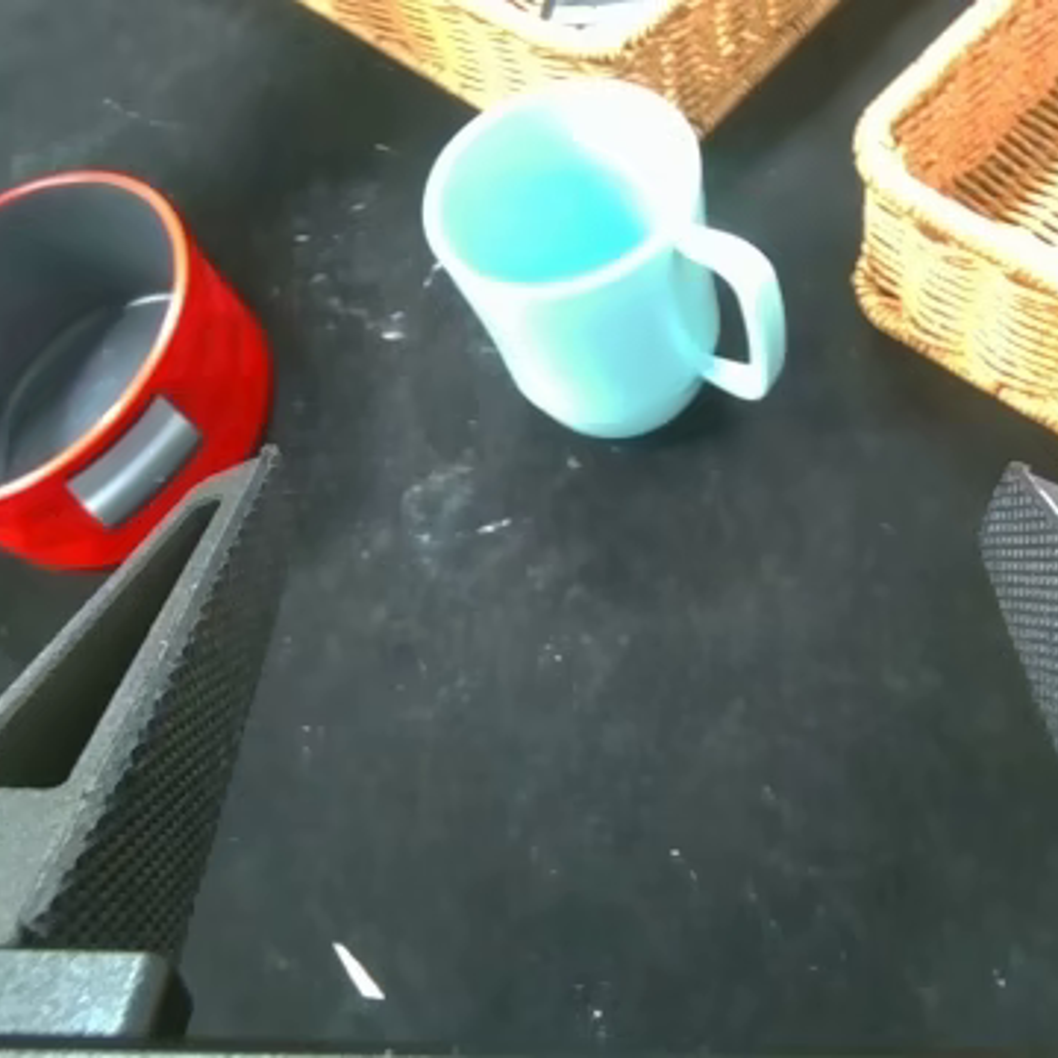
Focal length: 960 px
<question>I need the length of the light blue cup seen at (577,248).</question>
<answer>about 10.8 cm</answer>
